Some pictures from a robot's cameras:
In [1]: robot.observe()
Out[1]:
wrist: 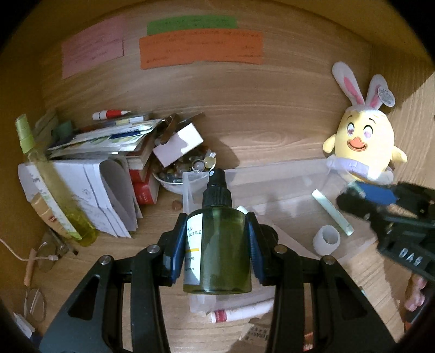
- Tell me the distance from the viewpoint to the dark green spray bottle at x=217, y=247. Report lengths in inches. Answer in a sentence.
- The camera is 3.3 in from the dark green spray bottle at x=217, y=247.
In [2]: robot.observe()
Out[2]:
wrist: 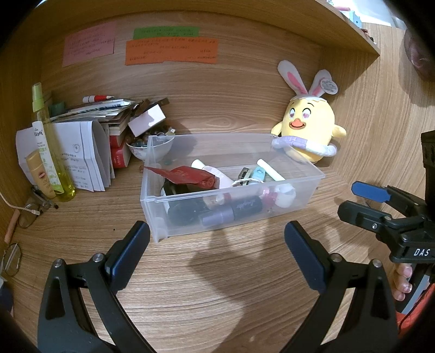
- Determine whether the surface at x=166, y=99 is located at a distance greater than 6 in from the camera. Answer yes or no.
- Yes.
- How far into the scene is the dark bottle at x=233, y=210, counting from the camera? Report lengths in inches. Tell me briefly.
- About 7.9 in.
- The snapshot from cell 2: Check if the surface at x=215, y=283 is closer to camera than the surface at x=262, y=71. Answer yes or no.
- Yes.
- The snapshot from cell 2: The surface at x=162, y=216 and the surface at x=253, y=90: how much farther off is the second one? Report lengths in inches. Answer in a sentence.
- The surface at x=253, y=90 is farther by 8.6 in.
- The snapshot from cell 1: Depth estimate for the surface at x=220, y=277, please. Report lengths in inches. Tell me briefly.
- About 2.9 in from the camera.
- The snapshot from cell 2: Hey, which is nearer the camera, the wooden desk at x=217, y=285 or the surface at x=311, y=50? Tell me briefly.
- Looks like the wooden desk at x=217, y=285.
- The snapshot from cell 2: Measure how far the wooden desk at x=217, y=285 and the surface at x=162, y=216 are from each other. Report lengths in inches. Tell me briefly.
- About 3.9 in.
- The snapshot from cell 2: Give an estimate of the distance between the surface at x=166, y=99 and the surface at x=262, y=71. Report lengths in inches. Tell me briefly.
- Approximately 9.8 in.
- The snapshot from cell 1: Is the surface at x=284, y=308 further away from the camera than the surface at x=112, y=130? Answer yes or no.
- No.
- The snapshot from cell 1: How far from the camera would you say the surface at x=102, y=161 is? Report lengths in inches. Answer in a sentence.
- The camera is 5.8 in from the surface at x=102, y=161.
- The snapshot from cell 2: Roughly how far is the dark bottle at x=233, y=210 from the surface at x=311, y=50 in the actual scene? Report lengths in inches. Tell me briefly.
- Approximately 20.0 in.
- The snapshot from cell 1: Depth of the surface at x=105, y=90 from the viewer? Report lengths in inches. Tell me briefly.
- Somewhere near 8.7 in.
